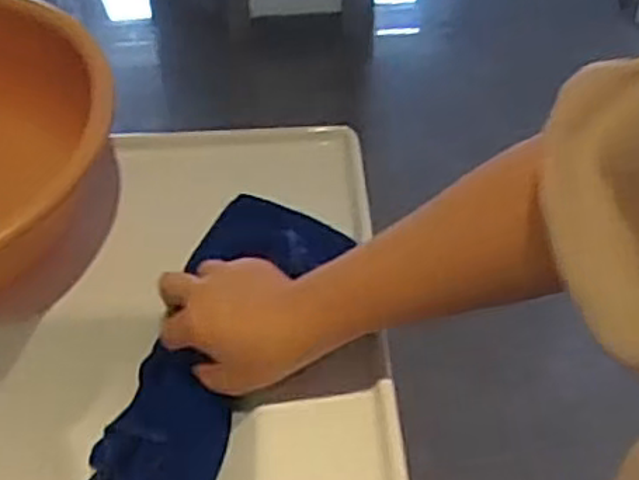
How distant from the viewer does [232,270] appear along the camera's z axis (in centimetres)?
55.8

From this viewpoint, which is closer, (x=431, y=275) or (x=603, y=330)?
(x=603, y=330)

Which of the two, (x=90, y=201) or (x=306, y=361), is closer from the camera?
(x=306, y=361)

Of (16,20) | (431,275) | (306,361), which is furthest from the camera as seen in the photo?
(16,20)

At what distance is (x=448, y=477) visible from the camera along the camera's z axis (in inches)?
55.93

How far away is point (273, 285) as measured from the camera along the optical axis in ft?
1.746

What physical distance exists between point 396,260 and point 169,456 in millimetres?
231

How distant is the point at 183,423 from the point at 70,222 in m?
0.211

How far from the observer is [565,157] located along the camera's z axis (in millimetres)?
411

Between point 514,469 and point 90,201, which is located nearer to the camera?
point 90,201

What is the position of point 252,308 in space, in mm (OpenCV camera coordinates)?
(-43, 42, 519)

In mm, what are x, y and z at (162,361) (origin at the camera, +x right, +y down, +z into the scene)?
(-112, 86, 588)

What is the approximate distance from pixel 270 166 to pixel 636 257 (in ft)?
1.327

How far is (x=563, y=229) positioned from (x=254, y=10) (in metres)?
1.973

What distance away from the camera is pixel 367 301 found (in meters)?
0.485

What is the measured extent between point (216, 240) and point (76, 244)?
135mm

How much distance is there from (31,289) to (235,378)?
0.716ft

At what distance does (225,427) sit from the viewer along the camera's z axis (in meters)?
0.576

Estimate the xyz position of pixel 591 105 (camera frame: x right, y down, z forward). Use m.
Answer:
(0.134, -0.066, 0.404)

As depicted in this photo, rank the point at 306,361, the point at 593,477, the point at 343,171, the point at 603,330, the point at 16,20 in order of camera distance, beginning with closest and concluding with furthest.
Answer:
the point at 603,330 < the point at 306,361 < the point at 16,20 < the point at 343,171 < the point at 593,477

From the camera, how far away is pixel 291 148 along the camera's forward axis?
0.732 m

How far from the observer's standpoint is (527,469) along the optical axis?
1411 mm

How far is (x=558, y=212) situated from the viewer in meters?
0.415
